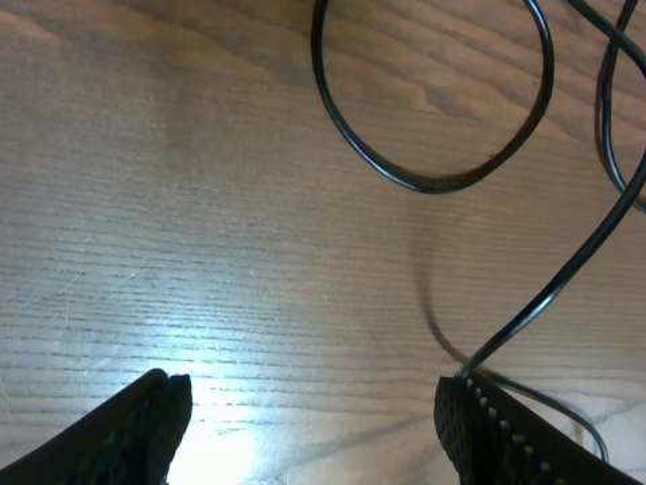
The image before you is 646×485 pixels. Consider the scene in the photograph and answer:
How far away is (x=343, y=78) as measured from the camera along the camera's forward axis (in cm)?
21.2

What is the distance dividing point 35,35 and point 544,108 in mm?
254

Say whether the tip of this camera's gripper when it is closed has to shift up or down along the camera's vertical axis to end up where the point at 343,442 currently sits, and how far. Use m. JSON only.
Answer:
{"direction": "down", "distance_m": 0.086}

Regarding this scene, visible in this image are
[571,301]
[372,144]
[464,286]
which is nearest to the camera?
[372,144]

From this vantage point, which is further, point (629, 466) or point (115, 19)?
point (629, 466)

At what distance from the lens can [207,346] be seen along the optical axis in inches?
8.70

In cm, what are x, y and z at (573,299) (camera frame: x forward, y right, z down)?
(29.5, 16.9, 3.9)

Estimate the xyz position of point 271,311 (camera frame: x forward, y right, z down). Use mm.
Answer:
(228, -27, 36)

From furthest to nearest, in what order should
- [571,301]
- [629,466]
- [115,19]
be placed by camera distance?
[629,466], [571,301], [115,19]

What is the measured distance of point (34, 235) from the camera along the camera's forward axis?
18.5cm

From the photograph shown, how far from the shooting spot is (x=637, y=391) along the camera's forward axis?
0.34 m

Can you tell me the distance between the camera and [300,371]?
24.1 cm

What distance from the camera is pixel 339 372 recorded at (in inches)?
9.82

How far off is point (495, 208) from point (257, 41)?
0.16 m

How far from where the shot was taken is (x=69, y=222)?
18.8 cm

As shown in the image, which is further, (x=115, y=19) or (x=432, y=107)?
(x=432, y=107)

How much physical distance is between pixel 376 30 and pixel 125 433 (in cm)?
20.2

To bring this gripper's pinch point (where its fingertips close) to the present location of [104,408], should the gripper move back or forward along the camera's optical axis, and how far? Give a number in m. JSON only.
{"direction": "back", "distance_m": 0.022}

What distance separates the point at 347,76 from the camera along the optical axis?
0.695 feet

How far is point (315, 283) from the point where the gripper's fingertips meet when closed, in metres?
0.14

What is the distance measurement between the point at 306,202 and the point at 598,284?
218mm

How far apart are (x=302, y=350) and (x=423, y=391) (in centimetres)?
8.8

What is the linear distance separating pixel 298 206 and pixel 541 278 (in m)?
0.17

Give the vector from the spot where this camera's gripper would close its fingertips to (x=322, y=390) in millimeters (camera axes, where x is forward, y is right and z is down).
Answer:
(154, 2, 50)

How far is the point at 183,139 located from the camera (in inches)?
7.67

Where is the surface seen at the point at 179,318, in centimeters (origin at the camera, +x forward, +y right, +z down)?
(21.3, -7.0, 3.7)

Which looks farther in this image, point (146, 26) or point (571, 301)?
point (571, 301)
